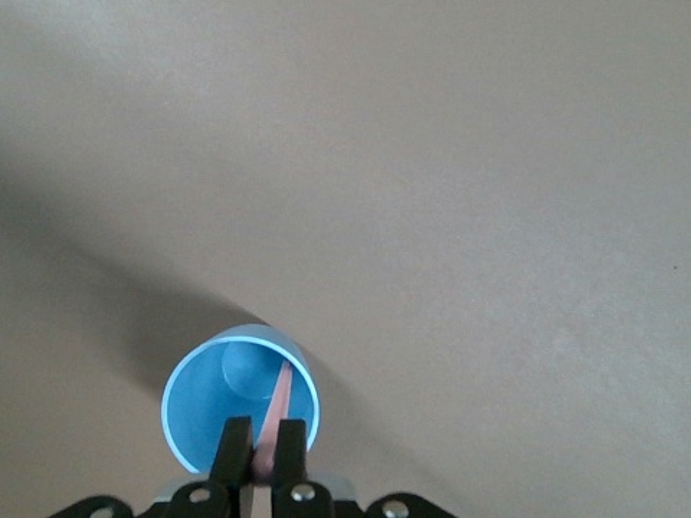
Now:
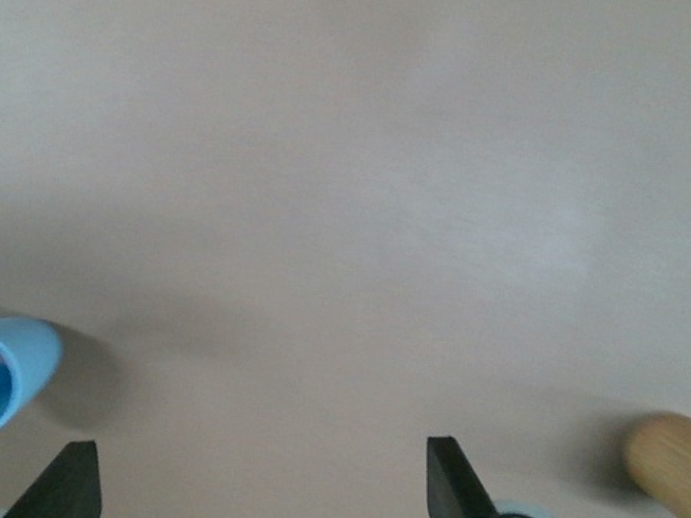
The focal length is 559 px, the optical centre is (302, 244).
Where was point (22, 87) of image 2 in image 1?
[350, 48]
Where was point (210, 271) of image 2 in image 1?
[508, 335]
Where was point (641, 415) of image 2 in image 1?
out of view
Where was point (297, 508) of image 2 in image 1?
out of view
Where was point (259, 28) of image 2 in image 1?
[654, 62]
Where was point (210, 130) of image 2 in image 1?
[560, 166]
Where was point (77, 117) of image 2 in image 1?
[404, 103]
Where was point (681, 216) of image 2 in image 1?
out of view
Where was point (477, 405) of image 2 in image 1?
out of view
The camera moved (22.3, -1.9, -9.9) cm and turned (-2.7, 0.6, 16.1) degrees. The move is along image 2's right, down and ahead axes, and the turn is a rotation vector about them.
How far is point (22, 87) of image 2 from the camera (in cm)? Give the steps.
Match in image 1: (350, 48)
Lens distortion: small
With the camera's turn undone = (350, 48) rotated by (2.7, -0.6, -16.1) degrees = (284, 13)
Disparity in x = 284 - 22 = 262 px
Pixels from centre = 284 - 302 = -18 px
Depth = (focal length * move right - pixels from centre * move ahead) / disparity = (559 * 22.3 - (-18) * (-9.9)) / 262 = (12465.7 - 178.2) / 262 = 12287.5 / 262 = 46.9 cm
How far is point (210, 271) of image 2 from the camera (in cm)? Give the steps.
Match in image 1: (508, 335)
Lens distortion: small
With the camera's turn undone = (508, 335) rotated by (2.7, -0.6, -16.1) degrees = (514, 249)
Disparity in x = 514 - 210 = 304 px
Pixels from centre = 514 - 302 = 212 px
Depth = (focal length * move right - pixels from centre * move ahead) / disparity = (559 * 22.3 - 212 * (-9.9)) / 304 = (12465.7 - (-2098.8)) / 304 = 14564.5 / 304 = 47.9 cm
